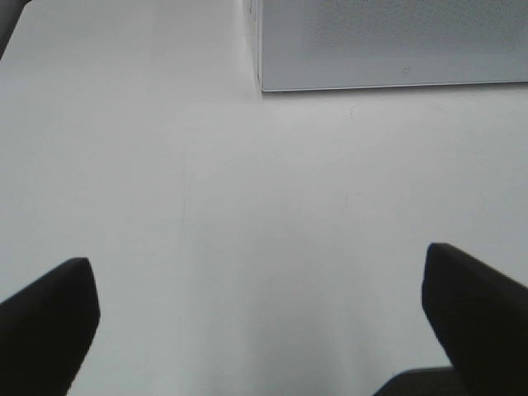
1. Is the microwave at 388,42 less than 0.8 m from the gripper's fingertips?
yes
